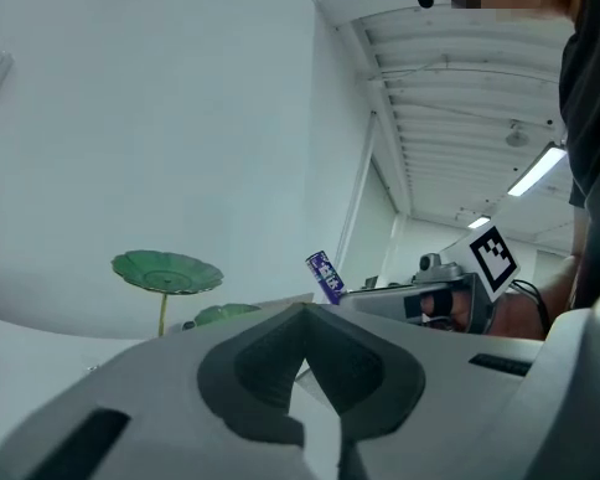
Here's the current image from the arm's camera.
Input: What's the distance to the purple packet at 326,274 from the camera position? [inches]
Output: About 7.5 in.
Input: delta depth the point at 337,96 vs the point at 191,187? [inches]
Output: 18.2 in behind.
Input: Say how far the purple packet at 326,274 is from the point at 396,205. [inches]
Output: Somewhere around 177.9 in.
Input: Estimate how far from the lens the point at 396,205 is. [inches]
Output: The point at 396,205 sits about 159.0 in away.
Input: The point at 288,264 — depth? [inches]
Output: 41.5 in or so.
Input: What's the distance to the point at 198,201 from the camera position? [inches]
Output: Its depth is about 22.0 in.
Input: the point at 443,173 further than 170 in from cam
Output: Nope.
